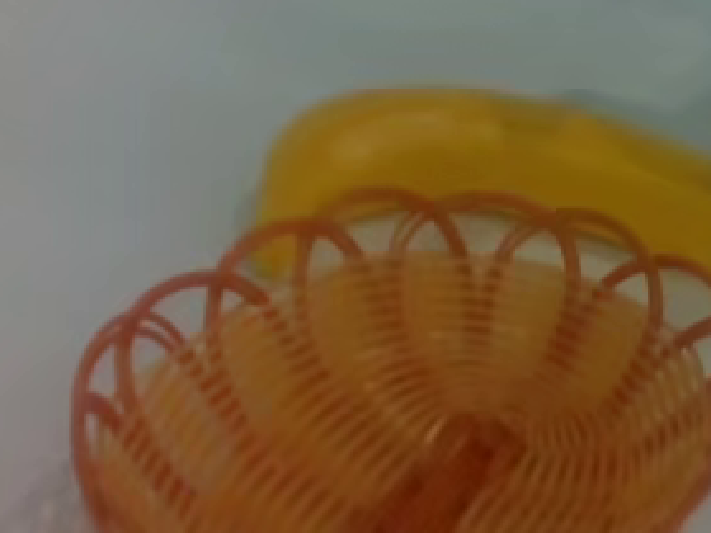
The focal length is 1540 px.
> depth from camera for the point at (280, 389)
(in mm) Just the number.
386
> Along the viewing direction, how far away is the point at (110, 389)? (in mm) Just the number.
419
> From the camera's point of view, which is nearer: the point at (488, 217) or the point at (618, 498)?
point at (618, 498)
